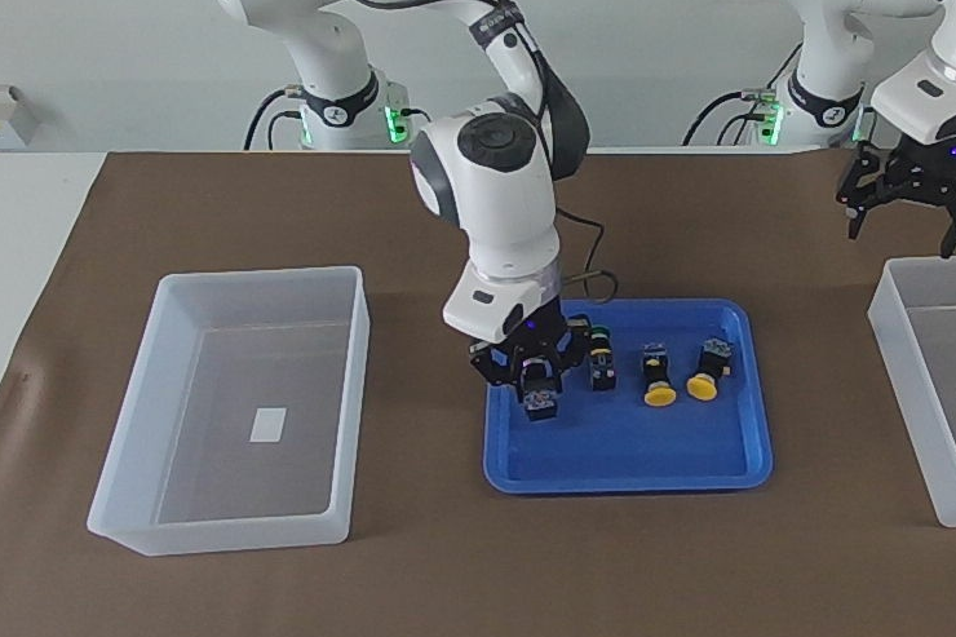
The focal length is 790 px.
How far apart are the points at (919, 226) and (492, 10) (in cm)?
71.7
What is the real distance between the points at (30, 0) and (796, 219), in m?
1.658
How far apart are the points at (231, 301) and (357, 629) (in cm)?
47.6
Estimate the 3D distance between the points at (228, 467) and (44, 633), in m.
0.230
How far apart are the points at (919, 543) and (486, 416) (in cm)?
51.4
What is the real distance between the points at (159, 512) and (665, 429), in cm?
58.6
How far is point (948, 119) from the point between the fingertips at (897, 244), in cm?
20.8
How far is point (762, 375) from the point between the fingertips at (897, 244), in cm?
26.8
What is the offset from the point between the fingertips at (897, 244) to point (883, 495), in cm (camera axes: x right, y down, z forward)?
3.0, 28.3, 12.1
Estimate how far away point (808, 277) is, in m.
1.109
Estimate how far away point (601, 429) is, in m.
0.964
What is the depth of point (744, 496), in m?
0.918
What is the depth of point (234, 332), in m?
1.035
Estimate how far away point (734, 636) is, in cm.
82.8
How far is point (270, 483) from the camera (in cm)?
91.3
